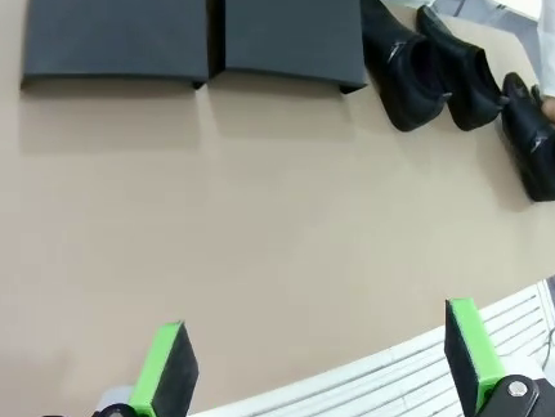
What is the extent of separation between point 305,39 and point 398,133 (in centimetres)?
23.1

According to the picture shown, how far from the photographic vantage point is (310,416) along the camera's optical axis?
66.4 cm

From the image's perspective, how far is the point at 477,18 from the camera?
251.8cm

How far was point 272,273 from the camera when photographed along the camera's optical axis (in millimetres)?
558

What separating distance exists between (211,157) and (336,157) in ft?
0.609

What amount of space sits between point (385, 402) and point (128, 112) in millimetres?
597

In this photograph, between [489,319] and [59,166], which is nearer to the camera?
[59,166]

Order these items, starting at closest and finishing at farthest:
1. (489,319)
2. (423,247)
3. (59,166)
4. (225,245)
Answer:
1. (59,166)
2. (225,245)
3. (423,247)
4. (489,319)

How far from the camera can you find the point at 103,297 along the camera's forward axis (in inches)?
18.25

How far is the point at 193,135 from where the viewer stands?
22.34 inches

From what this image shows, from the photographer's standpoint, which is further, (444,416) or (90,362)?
(444,416)

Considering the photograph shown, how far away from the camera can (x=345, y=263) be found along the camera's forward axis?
60.9 centimetres

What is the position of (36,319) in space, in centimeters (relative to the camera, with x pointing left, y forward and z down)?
(24.5, 42.5, 11.4)

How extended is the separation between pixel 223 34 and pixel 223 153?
15.1cm

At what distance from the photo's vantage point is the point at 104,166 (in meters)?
0.506

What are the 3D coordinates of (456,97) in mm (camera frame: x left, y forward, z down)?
(-322, 786, -200)

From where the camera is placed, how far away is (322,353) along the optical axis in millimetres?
553

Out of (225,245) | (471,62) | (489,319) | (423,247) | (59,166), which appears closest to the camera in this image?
(59,166)

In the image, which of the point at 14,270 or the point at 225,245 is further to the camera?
the point at 225,245

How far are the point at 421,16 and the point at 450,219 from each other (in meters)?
0.407

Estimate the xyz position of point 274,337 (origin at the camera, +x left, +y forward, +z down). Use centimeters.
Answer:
(0.4, 53.3, 15.1)

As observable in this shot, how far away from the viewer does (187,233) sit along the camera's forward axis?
1.731ft

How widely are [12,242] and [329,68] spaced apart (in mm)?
450
